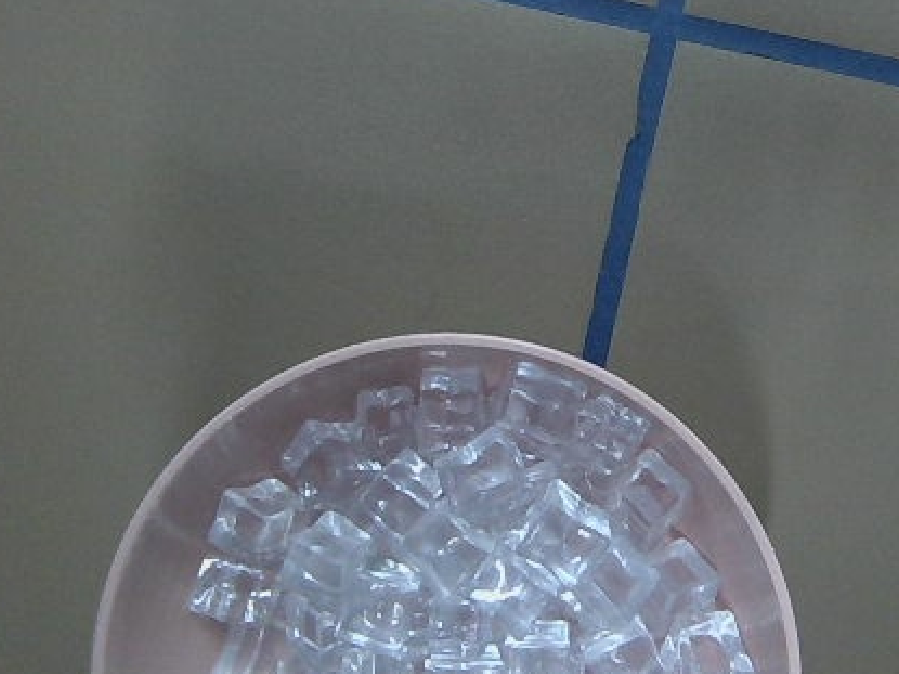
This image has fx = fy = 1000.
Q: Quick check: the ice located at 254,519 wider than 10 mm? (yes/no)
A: Yes.
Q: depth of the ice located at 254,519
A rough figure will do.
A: 33 cm.
